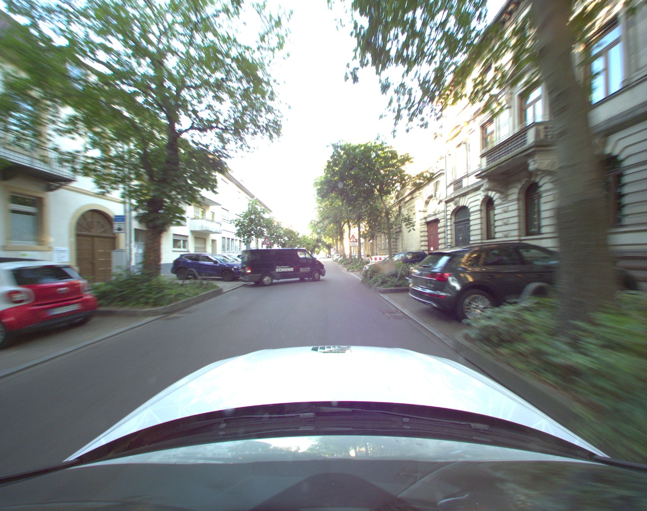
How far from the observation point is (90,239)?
468 inches

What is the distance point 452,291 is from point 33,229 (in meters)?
14.9

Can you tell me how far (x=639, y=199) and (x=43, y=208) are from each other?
2011cm

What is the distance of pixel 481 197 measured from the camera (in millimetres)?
13121

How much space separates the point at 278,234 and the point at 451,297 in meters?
26.2

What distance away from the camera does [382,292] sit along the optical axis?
30.9 ft

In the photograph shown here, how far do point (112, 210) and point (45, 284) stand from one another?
10.4 m

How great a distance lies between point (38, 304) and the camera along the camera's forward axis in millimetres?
4557

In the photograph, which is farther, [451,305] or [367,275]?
[367,275]

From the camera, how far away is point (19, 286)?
4.44 metres

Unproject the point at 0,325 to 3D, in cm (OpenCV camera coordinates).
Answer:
(-574, 123, 424)

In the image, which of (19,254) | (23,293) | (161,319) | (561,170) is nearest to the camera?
(561,170)

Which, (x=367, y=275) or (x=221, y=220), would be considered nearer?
(x=367, y=275)

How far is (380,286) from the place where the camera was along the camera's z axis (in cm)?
991

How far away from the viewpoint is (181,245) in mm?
19303

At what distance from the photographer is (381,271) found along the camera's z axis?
10.8m

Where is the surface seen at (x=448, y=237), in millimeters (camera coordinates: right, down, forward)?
(8297, -1133, 16621)

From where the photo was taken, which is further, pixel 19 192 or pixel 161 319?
pixel 19 192

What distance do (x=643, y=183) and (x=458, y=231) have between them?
955cm

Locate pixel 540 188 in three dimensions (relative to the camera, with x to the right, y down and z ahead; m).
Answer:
(8.33, -2.55, 9.48)

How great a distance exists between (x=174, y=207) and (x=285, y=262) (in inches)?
246

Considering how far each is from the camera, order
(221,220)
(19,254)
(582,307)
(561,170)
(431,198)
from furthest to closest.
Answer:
(221,220), (431,198), (19,254), (561,170), (582,307)

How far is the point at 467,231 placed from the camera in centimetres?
1500
